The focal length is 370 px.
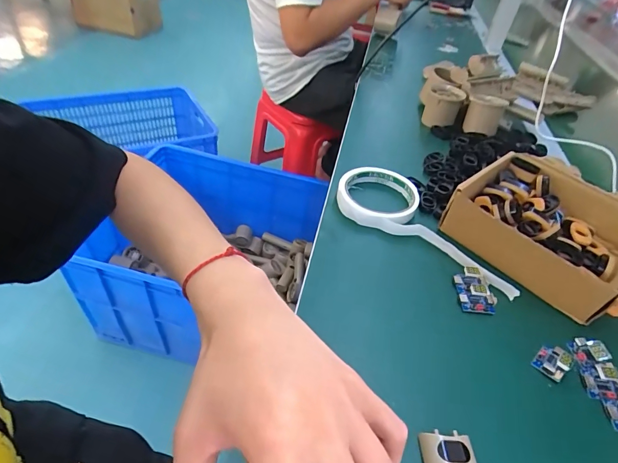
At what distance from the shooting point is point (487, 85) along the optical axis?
59.2 centimetres

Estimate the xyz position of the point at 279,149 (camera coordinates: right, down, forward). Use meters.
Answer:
(-0.108, -0.306, 1.393)

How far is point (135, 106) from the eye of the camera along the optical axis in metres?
1.363

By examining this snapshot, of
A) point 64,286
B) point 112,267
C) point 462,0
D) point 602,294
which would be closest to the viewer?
point 602,294

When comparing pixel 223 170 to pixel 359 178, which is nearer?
pixel 359 178

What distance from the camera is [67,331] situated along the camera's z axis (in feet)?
3.058

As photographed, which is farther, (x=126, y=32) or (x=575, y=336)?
(x=126, y=32)

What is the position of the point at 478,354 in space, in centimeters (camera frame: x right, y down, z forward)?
(14.2, 10.3, 30.7)

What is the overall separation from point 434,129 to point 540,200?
22.1 cm

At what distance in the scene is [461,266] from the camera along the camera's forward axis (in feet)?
1.202

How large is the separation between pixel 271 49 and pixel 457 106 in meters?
0.575

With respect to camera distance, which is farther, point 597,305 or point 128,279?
point 128,279

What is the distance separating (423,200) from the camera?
44.3 cm

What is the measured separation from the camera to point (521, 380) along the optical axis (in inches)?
11.42

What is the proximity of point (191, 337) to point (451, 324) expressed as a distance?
0.681 meters

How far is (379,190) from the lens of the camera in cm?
45.7

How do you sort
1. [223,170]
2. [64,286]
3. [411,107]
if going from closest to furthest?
[411,107], [64,286], [223,170]

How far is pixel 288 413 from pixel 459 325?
0.210 metres

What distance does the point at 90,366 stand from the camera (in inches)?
36.48

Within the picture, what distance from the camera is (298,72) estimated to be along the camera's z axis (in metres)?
0.972

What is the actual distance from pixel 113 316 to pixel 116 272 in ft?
0.524

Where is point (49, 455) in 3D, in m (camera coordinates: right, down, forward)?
(-0.209, 0.180, 0.305)

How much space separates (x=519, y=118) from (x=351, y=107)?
0.926 feet
